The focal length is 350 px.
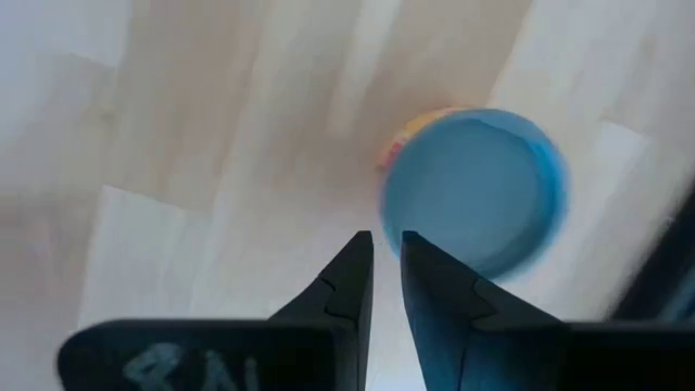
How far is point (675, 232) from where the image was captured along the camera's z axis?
0.15 meters

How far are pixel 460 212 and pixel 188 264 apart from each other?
12.0 centimetres

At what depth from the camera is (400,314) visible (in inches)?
6.51

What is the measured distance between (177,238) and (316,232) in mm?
62

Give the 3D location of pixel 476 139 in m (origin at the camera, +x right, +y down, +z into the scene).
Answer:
(0.044, -0.018, 0.121)

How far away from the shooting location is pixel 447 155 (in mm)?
122

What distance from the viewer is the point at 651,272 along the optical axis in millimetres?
158

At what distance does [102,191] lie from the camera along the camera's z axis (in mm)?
149

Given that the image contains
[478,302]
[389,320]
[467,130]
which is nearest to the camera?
[478,302]

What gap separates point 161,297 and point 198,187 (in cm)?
5.7

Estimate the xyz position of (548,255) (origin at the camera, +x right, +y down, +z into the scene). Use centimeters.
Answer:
(9.2, 2.8, 15.9)

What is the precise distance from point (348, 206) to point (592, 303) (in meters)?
0.12

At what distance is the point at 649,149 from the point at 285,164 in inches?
6.02

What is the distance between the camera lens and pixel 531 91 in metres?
0.14

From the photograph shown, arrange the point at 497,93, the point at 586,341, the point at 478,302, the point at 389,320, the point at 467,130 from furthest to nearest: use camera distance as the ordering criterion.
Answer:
the point at 389,320, the point at 497,93, the point at 467,130, the point at 478,302, the point at 586,341

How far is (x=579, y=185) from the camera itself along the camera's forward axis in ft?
0.49

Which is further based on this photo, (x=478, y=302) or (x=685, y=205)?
(x=685, y=205)

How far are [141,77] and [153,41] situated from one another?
0.048 feet

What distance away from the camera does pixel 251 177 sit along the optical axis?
14.8 cm

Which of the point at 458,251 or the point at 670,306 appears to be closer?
the point at 458,251

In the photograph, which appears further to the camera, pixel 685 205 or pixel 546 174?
pixel 685 205

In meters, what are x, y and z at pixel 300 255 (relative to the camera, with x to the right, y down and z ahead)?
(-0.021, 0.028, 0.158)

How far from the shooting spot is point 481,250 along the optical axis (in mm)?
133
